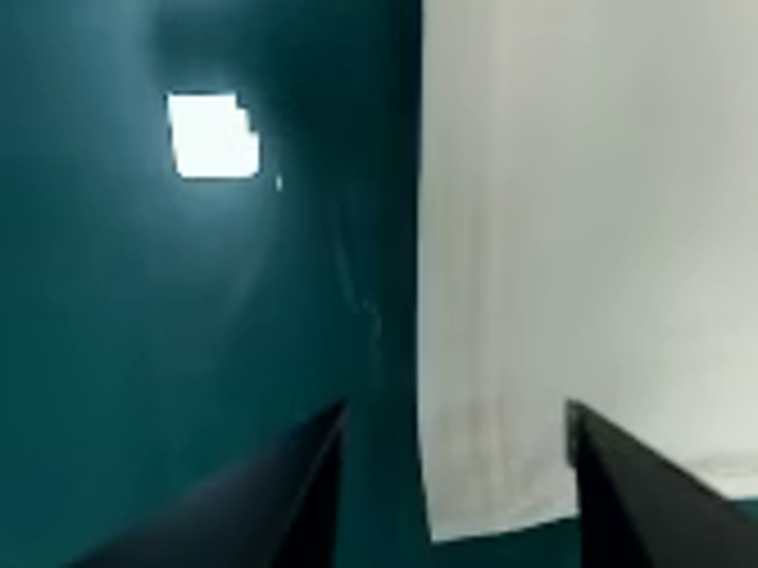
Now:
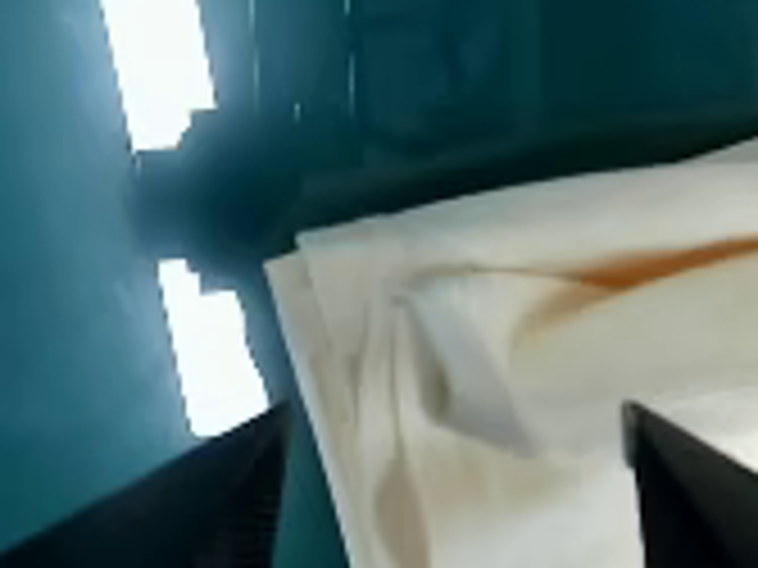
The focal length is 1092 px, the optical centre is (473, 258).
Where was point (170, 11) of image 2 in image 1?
out of view
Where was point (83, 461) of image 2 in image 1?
out of view
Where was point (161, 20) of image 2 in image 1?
out of view
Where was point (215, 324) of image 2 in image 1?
out of view
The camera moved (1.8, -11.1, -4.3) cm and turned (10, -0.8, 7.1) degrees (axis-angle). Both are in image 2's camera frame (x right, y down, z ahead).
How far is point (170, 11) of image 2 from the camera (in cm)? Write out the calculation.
In image 1: out of view, so can't triangulate
Estimated depth: about 20.0 cm
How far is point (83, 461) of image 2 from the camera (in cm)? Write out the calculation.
In image 1: out of view, so can't triangulate
Estimated depth: about 22.4 cm
